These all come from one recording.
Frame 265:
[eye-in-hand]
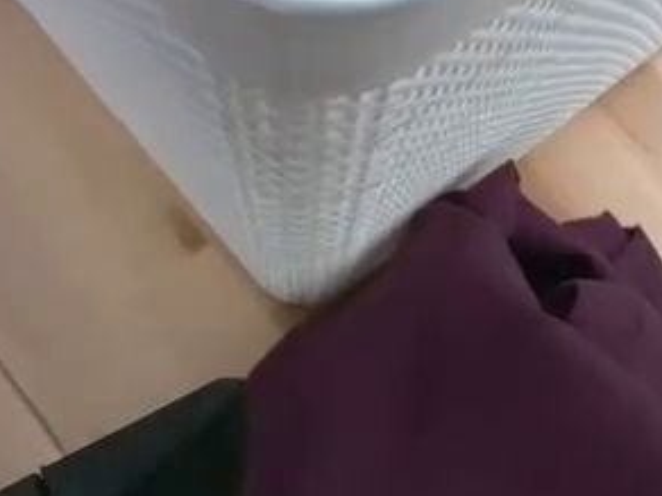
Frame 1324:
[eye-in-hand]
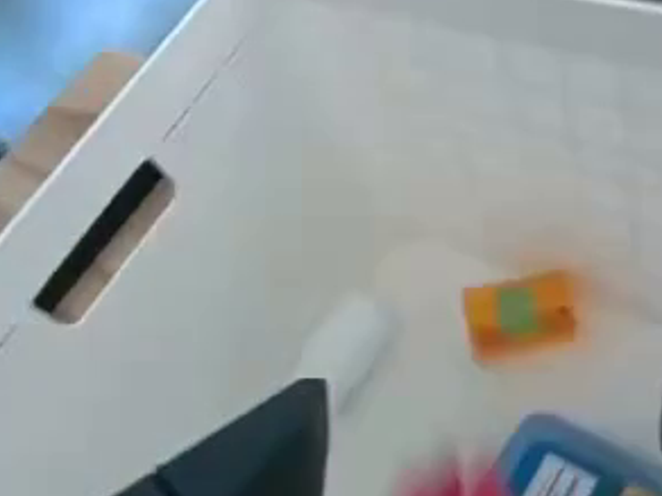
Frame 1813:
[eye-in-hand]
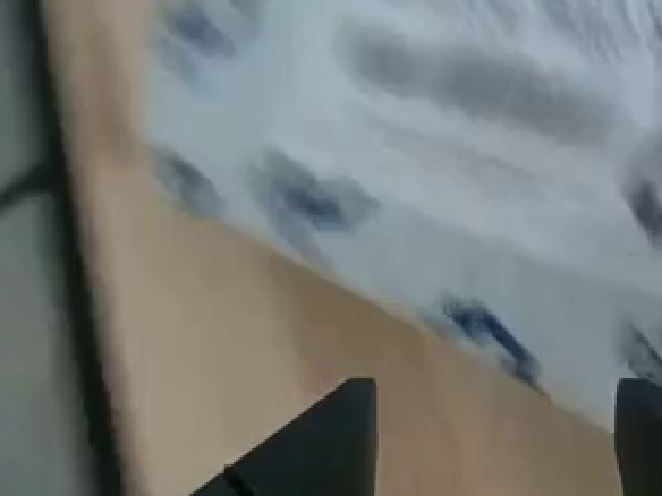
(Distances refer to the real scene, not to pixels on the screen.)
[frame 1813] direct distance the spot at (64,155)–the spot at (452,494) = 176 mm
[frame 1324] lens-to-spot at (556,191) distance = 358 mm
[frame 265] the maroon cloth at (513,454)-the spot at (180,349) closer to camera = the maroon cloth at (513,454)
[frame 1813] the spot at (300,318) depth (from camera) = 190 mm
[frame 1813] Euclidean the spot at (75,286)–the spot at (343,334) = 105 mm
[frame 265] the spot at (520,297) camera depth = 204 mm
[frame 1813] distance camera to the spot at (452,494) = 155 mm
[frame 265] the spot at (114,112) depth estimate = 310 mm
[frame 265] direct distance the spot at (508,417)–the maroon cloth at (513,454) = 10 mm
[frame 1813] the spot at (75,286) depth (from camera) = 246 mm
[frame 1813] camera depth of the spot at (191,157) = 220 mm
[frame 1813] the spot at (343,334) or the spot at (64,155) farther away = the spot at (64,155)
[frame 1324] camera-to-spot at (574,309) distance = 407 mm
